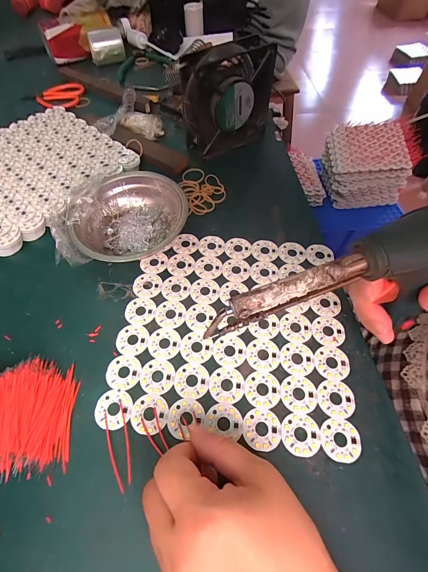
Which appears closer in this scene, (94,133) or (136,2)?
(94,133)

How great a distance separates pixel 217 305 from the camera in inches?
11.61

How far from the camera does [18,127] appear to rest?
442 mm

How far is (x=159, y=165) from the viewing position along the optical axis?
40.3 cm

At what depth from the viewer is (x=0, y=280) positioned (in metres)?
0.31

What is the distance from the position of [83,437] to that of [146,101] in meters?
0.51

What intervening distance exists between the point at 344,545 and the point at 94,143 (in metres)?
0.52

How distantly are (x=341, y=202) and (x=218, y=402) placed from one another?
39.64 inches

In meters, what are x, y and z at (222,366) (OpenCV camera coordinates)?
(0.007, 0.073, 0.262)

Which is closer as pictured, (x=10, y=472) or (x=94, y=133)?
(x=10, y=472)

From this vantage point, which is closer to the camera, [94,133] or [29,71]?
[94,133]

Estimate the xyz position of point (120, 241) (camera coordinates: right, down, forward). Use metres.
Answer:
(-0.112, -0.053, 0.337)

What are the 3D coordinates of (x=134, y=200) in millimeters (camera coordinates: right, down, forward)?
(-101, -108, 357)

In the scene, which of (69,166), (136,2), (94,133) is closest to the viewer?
(69,166)

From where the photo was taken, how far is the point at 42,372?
0.25 m

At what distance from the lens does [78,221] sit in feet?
1.00

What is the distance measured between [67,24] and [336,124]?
7.475 ft

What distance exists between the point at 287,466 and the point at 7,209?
402 mm

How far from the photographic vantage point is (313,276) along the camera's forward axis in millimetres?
171

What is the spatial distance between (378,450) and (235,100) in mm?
414

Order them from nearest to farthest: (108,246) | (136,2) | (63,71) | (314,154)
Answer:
1. (108,246)
2. (63,71)
3. (136,2)
4. (314,154)

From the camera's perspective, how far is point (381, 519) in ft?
0.69

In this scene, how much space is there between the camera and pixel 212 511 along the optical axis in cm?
14.8
